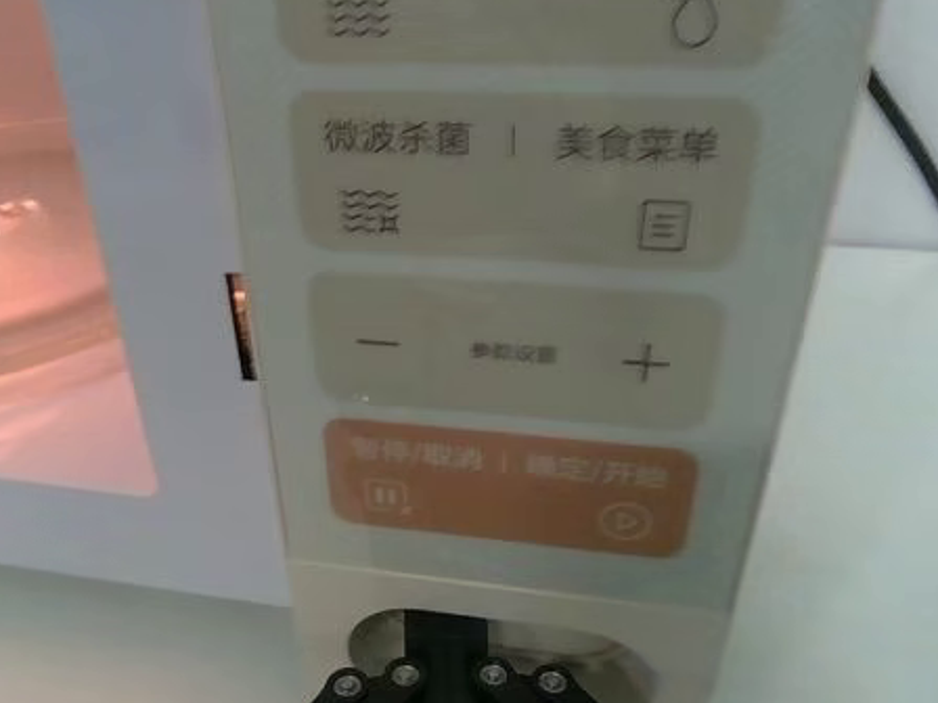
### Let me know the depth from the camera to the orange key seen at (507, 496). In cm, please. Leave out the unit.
13.5

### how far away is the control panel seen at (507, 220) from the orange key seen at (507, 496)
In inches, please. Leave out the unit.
1.9

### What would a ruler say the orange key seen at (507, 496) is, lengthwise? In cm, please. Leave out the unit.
5.9

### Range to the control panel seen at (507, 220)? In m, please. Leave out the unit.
0.110

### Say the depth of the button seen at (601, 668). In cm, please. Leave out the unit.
16.2

